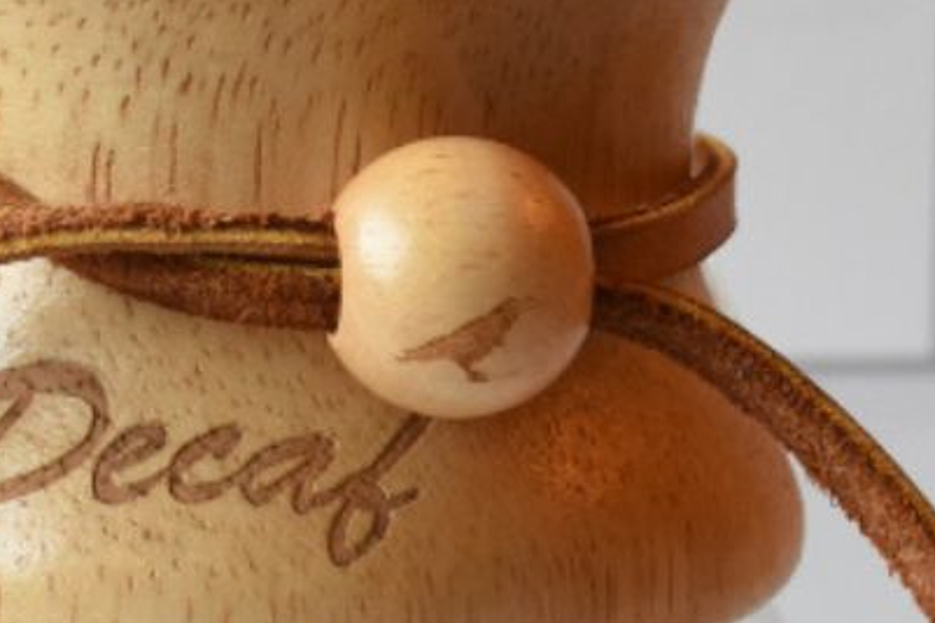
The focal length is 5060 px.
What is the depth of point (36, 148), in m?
0.415
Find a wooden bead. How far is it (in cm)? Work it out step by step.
Location: (460, 276)
Opposite edges: (458, 138), (462, 414)
Span in pixels = √((462 - 458)² + (414 - 138)²) = 276 px
Real span ≈ 2.2 cm
Depth = focal length · real span / span in pixels = 5060 · 2.2 / 276 = 40.3 cm
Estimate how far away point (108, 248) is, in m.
0.403
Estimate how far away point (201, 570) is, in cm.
41.0
